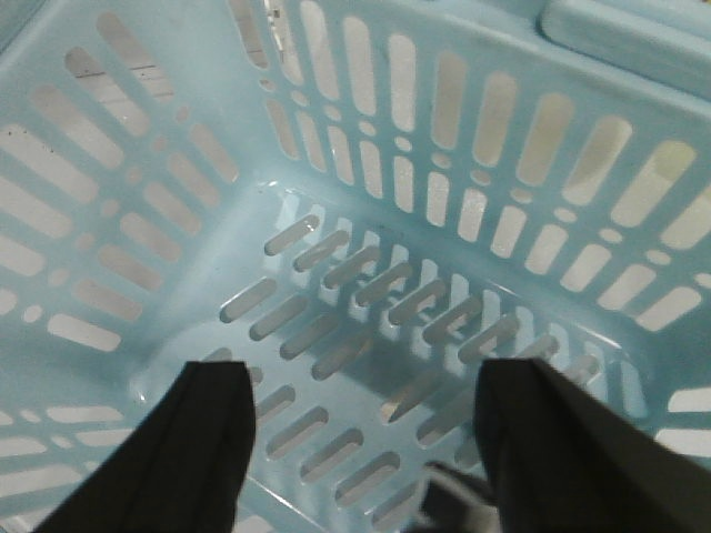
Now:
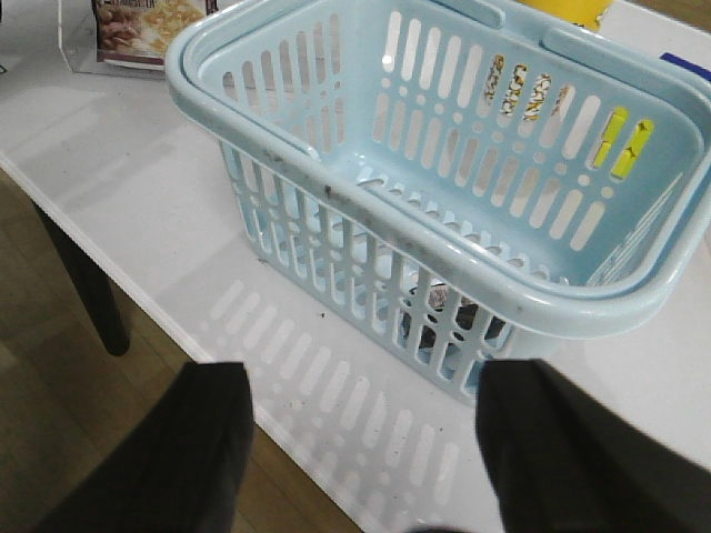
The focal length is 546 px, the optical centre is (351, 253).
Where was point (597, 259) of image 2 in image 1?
[688, 359]
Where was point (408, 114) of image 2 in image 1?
[321, 131]
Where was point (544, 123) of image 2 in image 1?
[570, 170]
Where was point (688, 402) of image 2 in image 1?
out of view
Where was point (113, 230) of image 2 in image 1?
out of view
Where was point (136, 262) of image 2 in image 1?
out of view
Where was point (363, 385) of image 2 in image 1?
out of view
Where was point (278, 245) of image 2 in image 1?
hidden
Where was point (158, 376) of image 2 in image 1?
hidden
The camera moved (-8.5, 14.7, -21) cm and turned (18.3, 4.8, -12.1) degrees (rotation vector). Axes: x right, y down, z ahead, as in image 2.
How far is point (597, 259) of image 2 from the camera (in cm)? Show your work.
Match in image 1: (688, 359)
Lens distortion: small
With the camera's turn undone = (688, 359) rotated by (-18.3, -4.8, 12.1) degrees = (619, 622)
Disparity in y = 622 − 259 = 363 px
Pixels from centre = 622 − 253 = 369 px
Depth = (focal length × move down − pixels from centre × move ahead) / disparity = (546 × 14.7 − 369 × (-21)) / 363 = (8026.2 − (-7749)) / 363 = 15775.2 / 363 = 43.5 cm
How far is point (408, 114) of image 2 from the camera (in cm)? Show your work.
Match in image 1: (321, 131)
Lens distortion: small
With the camera's turn undone = (321, 131) rotated by (-18.3, -4.8, 12.1) degrees = (284, 298)
Disparity in y = 298 − 114 = 184 px
Pixels from centre = 298 − 253 = 45 px
Depth = (focal length × move down − pixels from centre × move ahead) / disparity = (546 × 14.7 − 45 × (-21)) / 184 = (8026.2 − (-945)) / 184 = 8971.2 / 184 = 48.8 cm
